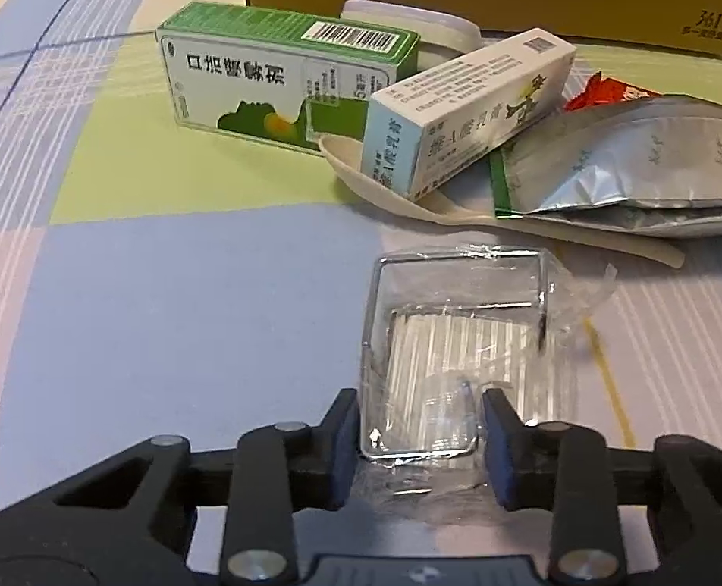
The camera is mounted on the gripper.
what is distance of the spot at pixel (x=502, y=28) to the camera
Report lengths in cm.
I'd estimate 31.4 centimeters.
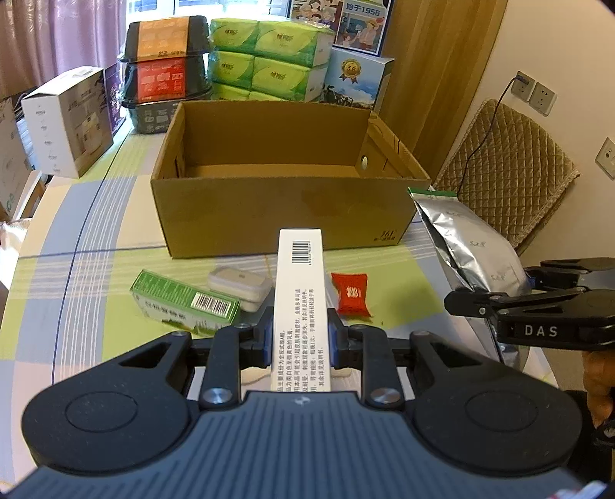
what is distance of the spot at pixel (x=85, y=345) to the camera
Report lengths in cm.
I'd estimate 24.8 centimeters.
